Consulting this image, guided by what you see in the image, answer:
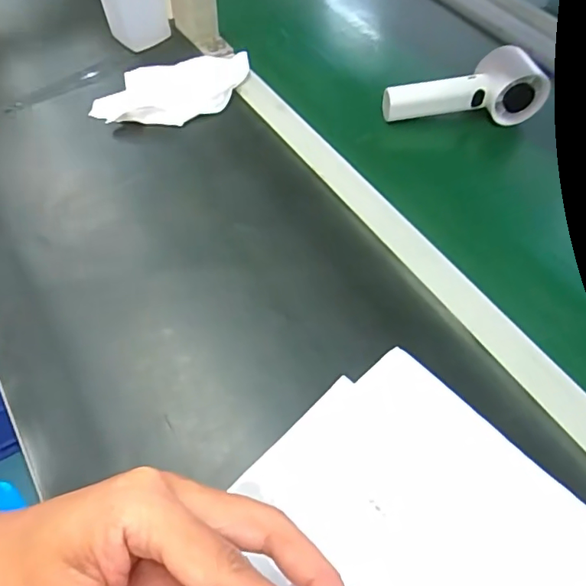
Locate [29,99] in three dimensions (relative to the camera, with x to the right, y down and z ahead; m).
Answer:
(-0.281, -0.206, 0.538)

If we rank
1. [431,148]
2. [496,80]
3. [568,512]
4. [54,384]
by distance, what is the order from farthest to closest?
[431,148] → [496,80] → [54,384] → [568,512]

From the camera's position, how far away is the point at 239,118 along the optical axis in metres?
0.51

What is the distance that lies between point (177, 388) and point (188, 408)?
0.02 metres

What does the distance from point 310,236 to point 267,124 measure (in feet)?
0.49

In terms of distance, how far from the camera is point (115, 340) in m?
0.39

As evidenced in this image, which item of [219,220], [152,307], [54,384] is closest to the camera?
[54,384]

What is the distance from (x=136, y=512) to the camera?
165mm

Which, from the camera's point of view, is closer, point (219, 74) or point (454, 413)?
point (454, 413)

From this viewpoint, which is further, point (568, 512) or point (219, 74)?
point (219, 74)

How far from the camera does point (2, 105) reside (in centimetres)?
53.7

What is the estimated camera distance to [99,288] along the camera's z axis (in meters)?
0.41

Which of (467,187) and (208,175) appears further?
(467,187)

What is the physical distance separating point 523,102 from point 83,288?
0.46 meters

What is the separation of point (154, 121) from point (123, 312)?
21.7 cm

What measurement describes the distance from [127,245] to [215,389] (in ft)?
0.52

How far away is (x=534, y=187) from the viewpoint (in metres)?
0.56

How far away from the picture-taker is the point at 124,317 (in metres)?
0.40

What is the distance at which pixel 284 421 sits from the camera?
340 millimetres

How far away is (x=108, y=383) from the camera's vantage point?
364 millimetres

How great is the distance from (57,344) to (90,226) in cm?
11.6

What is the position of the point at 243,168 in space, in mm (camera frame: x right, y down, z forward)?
(-46, -117, 473)

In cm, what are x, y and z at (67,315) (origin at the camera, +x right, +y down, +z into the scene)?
(-17.7, 1.8, 39.6)
